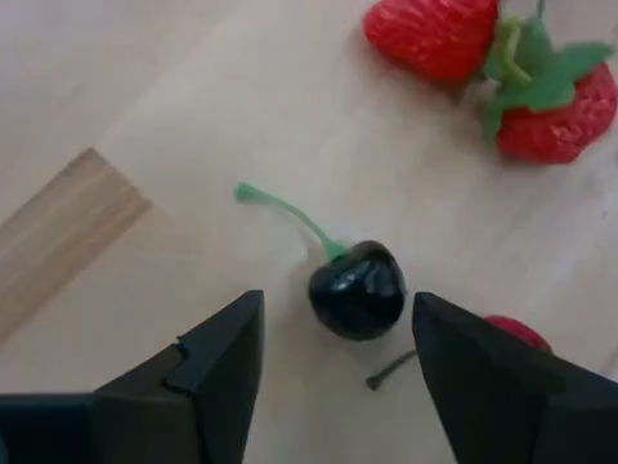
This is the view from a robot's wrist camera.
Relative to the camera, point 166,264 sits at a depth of 0.112 m.
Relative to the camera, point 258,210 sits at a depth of 0.118 m.
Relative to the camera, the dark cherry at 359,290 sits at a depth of 0.102 m.
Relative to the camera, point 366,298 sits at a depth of 0.103 m.
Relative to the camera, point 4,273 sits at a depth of 0.104 m.
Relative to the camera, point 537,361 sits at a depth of 0.068 m.
